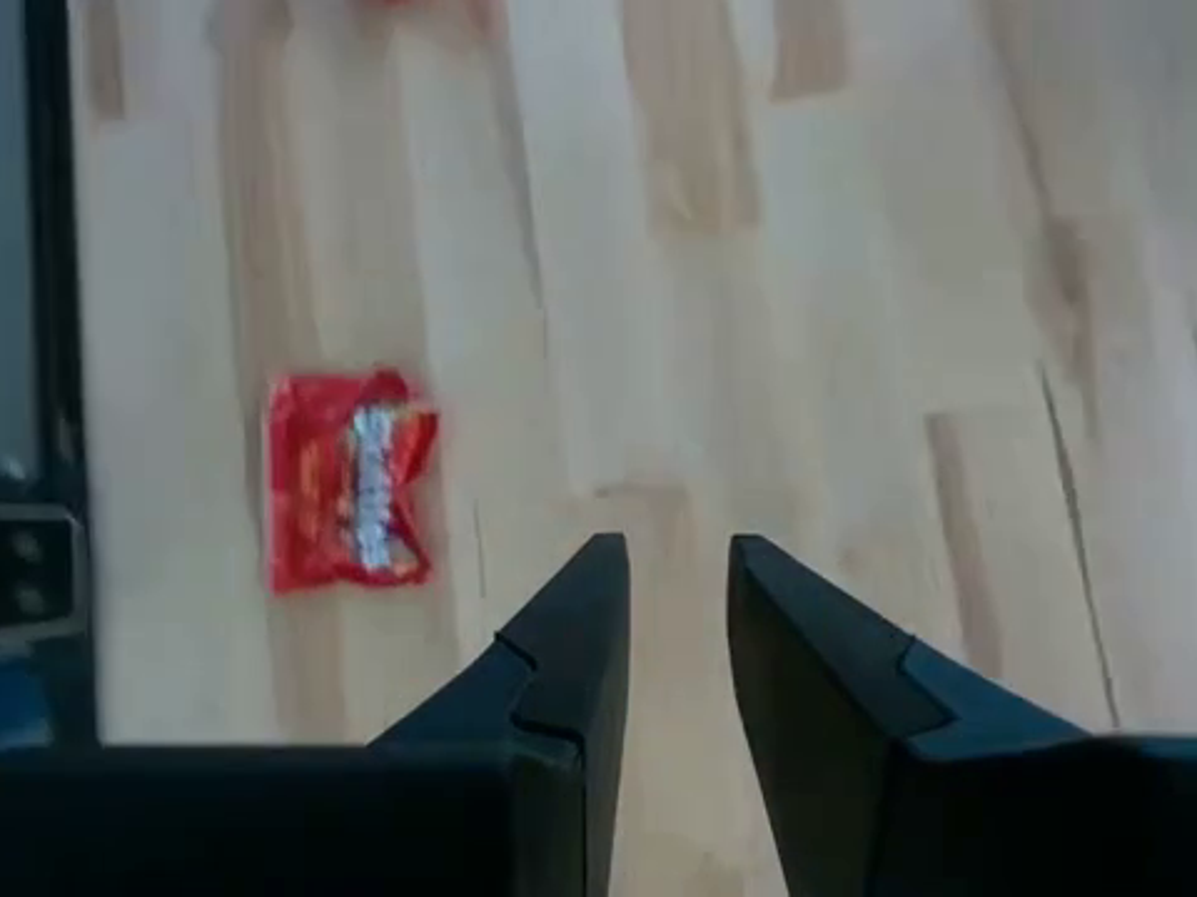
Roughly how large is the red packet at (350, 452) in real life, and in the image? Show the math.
Actual span ≈ 7.5 cm
Edges: (349, 378), (354, 582)
Span in the image = sqrt((354 - 349)^2 + (582 - 378)^2) = 204 px
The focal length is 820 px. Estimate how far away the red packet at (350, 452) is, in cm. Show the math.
Distance = focal length * actual span / span in the image = 820 * 7.5 / 204 = 30.1 cm
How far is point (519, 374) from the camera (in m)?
0.305
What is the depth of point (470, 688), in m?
0.067
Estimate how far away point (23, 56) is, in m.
0.340
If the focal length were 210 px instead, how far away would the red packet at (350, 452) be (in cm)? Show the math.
Distance = focal length * actual span / span in the image = 210 * 7.5 / 204 = 7.7 cm
